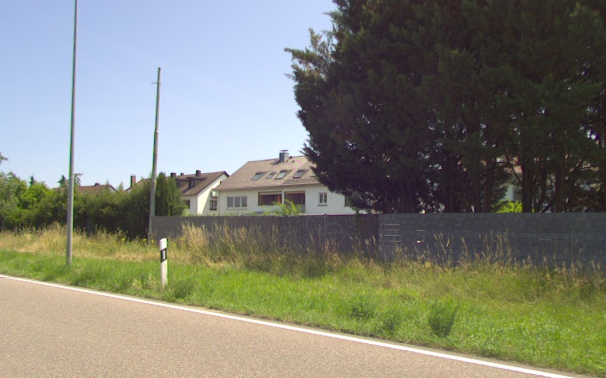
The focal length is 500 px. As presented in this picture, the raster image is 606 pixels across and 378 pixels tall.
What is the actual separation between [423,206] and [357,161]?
612 centimetres

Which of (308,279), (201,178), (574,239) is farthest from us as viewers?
(201,178)

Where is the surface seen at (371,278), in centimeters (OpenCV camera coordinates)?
(150, 189, 1085)

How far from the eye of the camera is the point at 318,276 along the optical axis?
1175cm

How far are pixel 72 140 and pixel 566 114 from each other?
1385 cm

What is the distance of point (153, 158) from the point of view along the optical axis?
96.1ft

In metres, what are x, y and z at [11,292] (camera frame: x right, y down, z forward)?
(-6.13, 2.12, 10.40)

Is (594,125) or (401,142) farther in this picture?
(401,142)

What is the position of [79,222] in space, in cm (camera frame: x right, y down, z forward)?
(-1540, 228, 3436)

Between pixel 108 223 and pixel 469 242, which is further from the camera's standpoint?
pixel 108 223

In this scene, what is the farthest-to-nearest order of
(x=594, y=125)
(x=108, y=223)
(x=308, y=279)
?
(x=108, y=223) > (x=594, y=125) > (x=308, y=279)

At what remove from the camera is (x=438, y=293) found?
9609 millimetres

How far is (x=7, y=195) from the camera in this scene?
1780 inches

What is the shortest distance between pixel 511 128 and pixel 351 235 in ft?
27.2

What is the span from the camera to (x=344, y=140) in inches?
683

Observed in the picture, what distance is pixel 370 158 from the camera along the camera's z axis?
1765 centimetres

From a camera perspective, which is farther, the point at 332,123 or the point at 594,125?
the point at 332,123

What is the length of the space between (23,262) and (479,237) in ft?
50.3

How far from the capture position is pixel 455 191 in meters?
21.3

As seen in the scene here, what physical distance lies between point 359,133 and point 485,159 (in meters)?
4.10

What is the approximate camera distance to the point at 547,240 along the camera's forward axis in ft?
50.3

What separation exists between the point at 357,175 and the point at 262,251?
21.0 feet

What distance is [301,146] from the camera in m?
19.1
